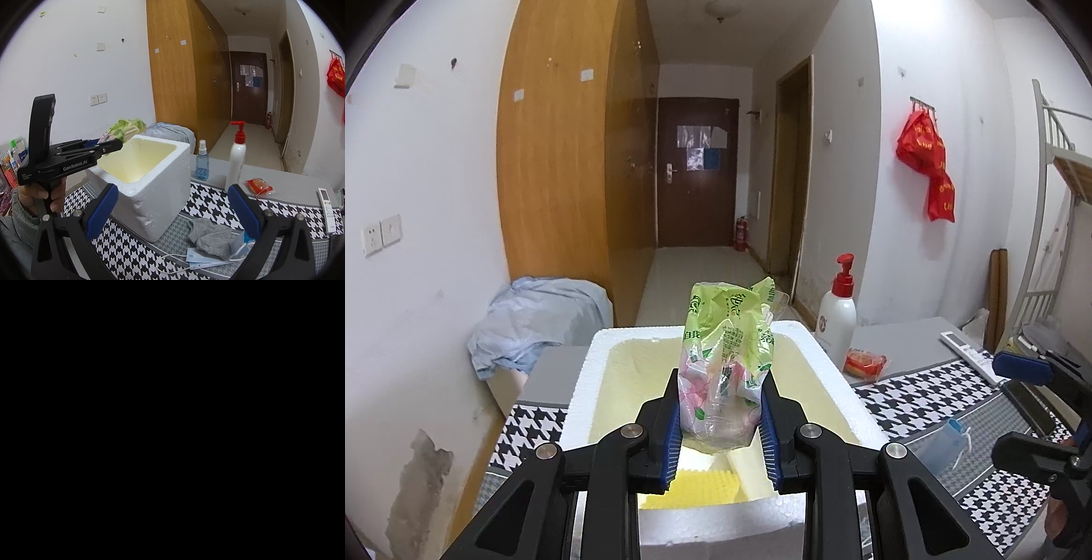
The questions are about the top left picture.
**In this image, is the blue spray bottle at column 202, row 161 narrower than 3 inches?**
Yes.

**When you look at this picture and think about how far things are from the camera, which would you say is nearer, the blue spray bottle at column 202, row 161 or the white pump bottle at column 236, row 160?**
The white pump bottle.

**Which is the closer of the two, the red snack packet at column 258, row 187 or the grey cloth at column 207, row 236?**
The grey cloth.

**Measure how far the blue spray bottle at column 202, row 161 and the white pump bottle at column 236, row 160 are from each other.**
4.4 inches.

